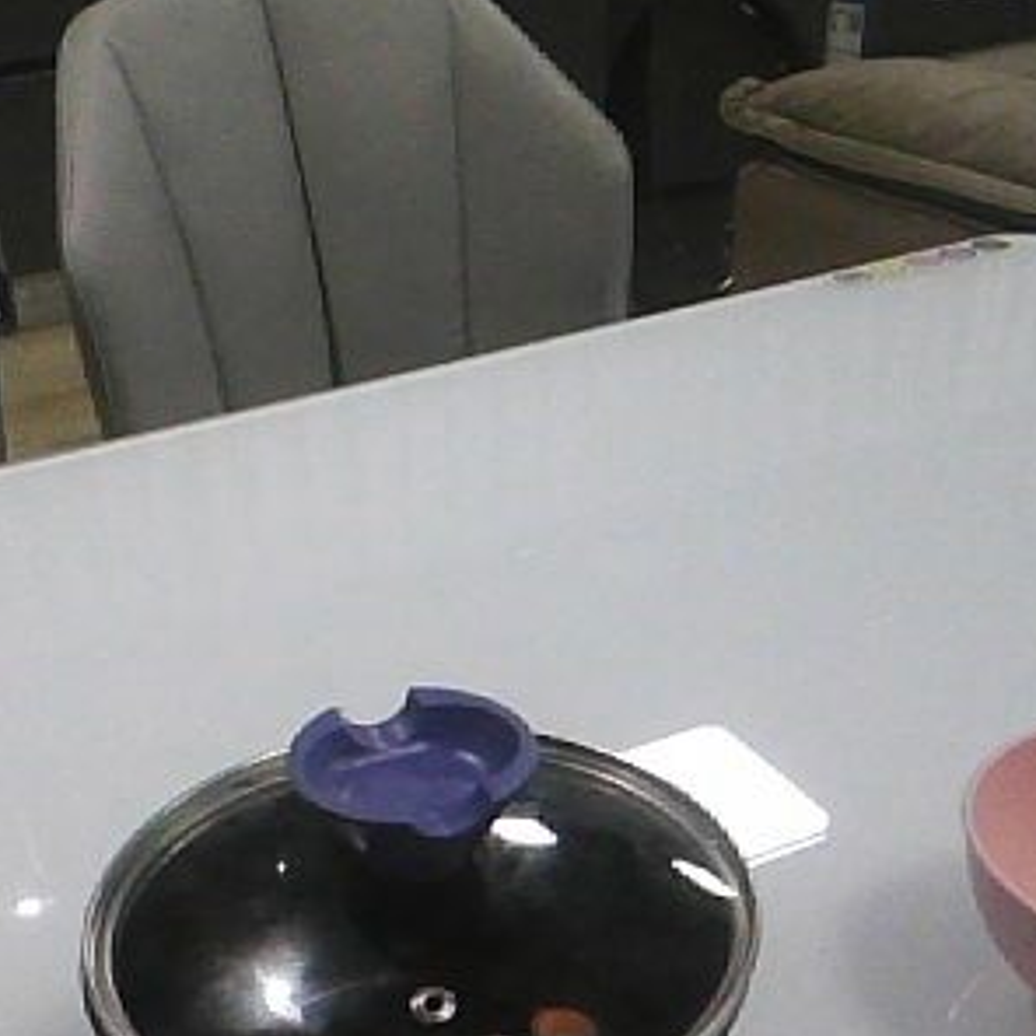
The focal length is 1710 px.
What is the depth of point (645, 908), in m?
0.427
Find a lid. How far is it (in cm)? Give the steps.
Pixel: (603, 897)
Opposite edges: (98, 891), (755, 922)
Span in the image = sqrt((755 - 98)**2 + (922 - 891)**2) = 658 px
Actual span ~ 17.0 cm
Distance = focal length * actual span / span in the image = 1710 * 17.0 / 658 = 44.2 cm
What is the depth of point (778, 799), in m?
0.614
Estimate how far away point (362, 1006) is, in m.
0.407
